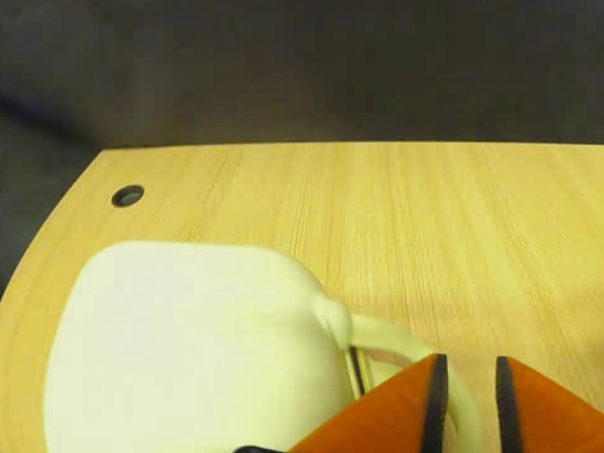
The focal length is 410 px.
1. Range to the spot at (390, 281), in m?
About 0.432 metres.
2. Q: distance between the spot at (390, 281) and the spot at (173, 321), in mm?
Close to 295 millimetres.
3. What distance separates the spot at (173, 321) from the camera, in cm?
I'd say 18.6 centimetres.
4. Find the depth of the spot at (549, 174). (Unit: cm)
It's roughly 52.3 centimetres from the lens.
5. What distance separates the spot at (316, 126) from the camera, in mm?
The depth is 598 millimetres.
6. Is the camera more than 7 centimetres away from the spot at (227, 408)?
yes
